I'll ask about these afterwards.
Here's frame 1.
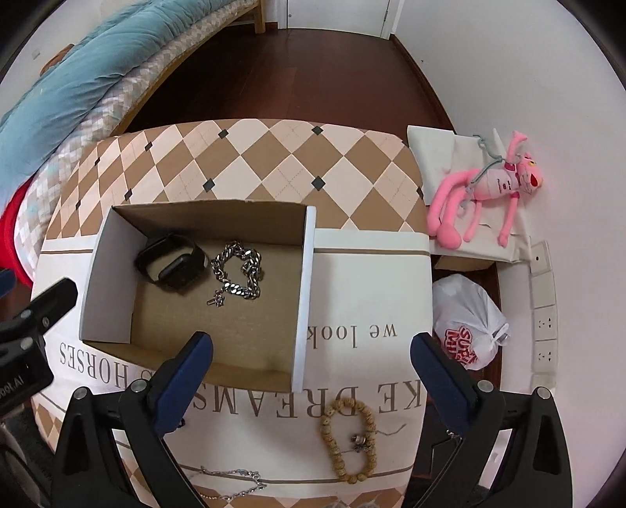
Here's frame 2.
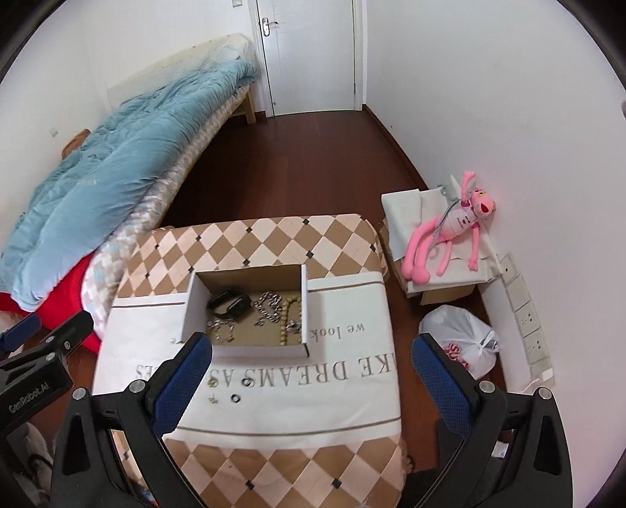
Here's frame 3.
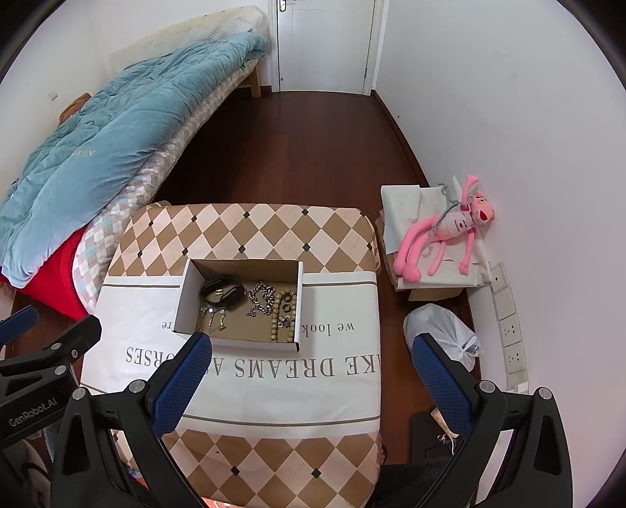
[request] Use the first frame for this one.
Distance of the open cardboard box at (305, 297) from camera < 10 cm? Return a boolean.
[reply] False
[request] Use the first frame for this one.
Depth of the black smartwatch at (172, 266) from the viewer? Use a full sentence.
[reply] The black smartwatch at (172, 266) appears at a camera distance of 18 cm.
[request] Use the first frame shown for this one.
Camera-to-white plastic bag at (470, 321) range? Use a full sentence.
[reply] The range from the camera to the white plastic bag at (470, 321) is 50 cm.
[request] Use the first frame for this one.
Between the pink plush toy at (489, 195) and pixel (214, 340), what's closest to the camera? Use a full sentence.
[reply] In the depth comparison of the pink plush toy at (489, 195) and pixel (214, 340), the closer one is pixel (214, 340).
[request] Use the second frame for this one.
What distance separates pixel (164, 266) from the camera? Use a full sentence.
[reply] The picture puts pixel (164, 266) at a depth of 46 cm.
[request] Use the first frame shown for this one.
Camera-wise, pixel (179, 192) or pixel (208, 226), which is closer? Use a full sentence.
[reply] Of the two, pixel (179, 192) and pixel (208, 226), the one nearest the camera is pixel (208, 226).
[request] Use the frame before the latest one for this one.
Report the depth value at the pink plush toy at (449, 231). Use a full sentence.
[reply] By my estimate, the pink plush toy at (449, 231) is 72 cm from the camera.
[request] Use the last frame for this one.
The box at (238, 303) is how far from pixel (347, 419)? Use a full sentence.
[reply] The real-world distance between pixel (347, 419) and the box at (238, 303) is approximately 25 cm.
